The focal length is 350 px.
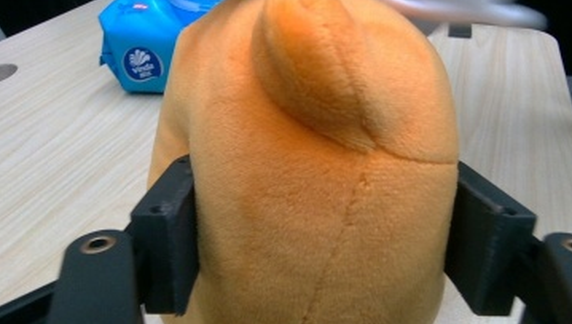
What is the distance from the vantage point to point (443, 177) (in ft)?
0.226

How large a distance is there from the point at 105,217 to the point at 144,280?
15.7 centimetres

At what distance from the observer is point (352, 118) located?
6.2cm

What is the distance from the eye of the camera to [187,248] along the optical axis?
75 mm

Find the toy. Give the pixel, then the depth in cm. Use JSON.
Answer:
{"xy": [305, 193], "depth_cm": 6.6}

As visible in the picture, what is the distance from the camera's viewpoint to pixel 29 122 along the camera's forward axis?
283mm

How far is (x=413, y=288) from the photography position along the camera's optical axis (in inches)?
2.79

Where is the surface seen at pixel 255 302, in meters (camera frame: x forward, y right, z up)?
(0.072, -0.006, -0.029)

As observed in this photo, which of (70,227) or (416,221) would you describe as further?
(70,227)

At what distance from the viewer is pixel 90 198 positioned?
0.215 m

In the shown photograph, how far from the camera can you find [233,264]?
0.072m

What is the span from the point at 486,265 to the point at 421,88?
0.039 m

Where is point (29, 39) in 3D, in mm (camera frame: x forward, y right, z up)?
(419, -318, 152)

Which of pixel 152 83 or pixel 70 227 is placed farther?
pixel 152 83

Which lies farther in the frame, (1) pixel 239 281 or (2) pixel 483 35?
(2) pixel 483 35

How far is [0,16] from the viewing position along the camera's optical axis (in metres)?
1.575

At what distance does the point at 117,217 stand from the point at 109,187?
0.094ft

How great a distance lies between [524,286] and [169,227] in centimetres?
7.1
